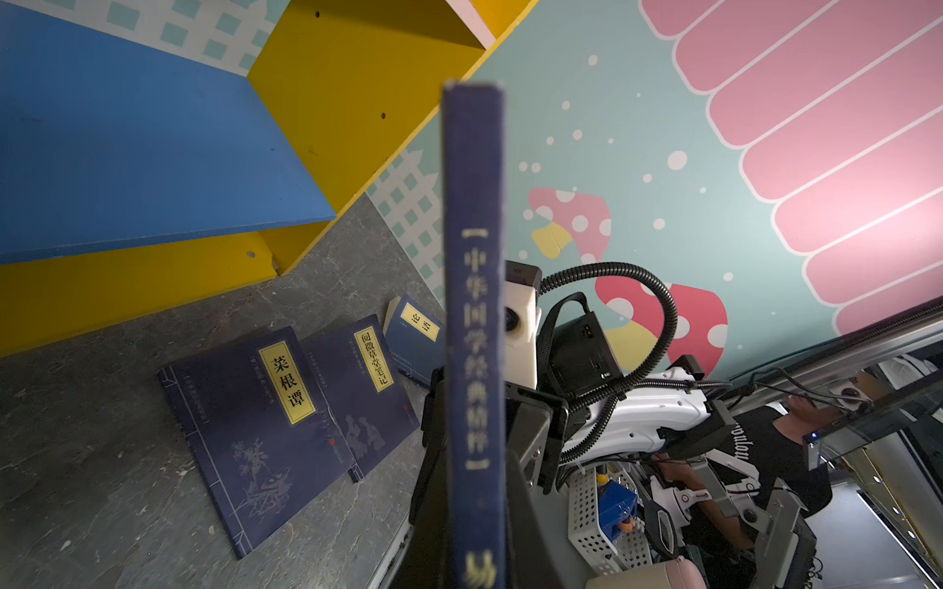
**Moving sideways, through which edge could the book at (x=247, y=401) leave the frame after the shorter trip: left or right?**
left

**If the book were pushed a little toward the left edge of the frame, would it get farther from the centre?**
yes

